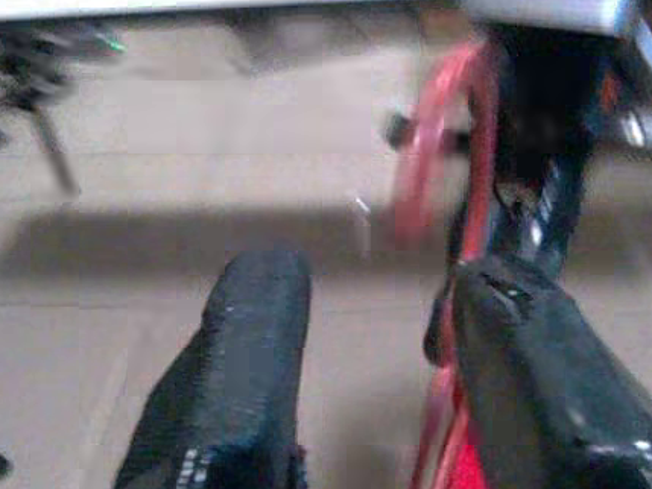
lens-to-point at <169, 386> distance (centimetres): 6.7
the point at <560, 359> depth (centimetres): 6.8
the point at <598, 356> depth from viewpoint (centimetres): 6.8
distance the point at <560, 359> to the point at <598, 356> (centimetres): 0.4
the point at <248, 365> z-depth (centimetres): 6.7
